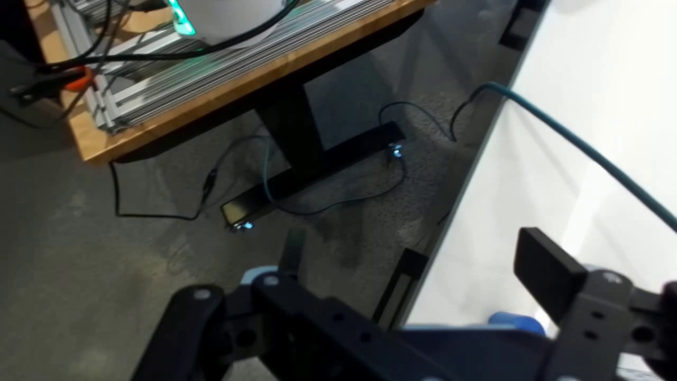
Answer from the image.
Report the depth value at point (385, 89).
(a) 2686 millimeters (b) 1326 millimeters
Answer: (b) 1326 millimeters
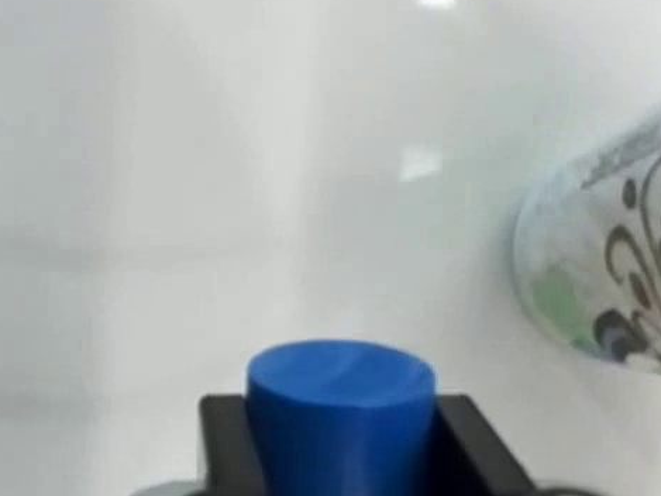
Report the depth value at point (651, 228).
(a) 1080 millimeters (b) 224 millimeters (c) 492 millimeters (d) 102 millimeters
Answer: (b) 224 millimeters
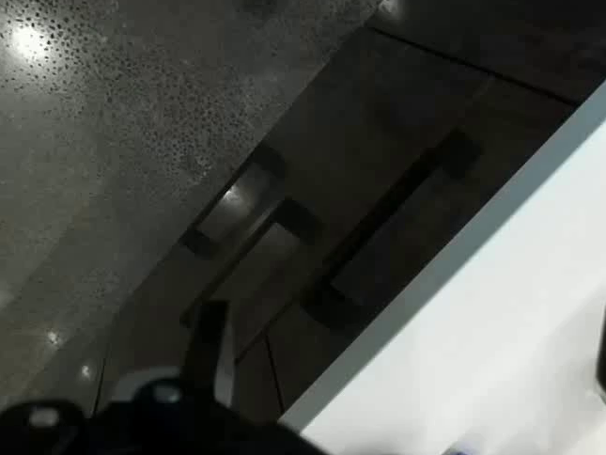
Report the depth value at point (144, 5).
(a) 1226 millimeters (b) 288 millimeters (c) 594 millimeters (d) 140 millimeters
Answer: (a) 1226 millimeters
